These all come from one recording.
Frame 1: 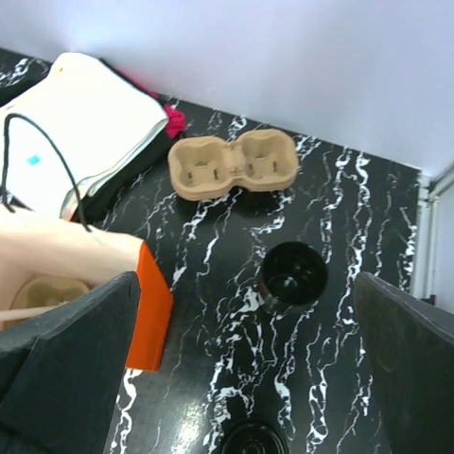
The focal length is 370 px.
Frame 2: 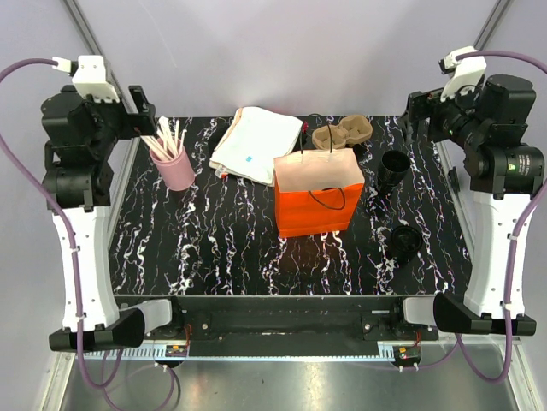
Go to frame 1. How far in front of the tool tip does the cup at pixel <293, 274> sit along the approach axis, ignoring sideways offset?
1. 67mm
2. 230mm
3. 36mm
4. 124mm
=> 2
